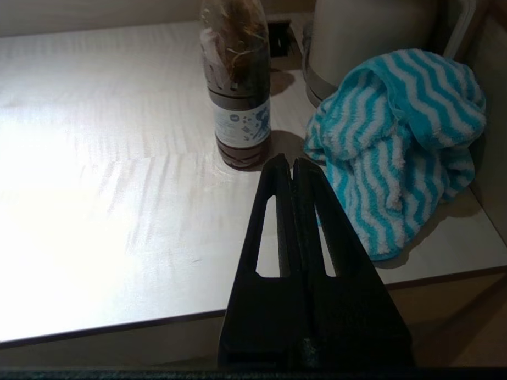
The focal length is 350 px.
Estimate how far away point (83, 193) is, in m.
0.420
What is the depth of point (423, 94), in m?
0.300
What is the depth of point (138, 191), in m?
0.420
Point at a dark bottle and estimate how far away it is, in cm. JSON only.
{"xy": [234, 33], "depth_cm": 30.9}
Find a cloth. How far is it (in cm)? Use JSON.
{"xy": [393, 129], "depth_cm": 31.5}
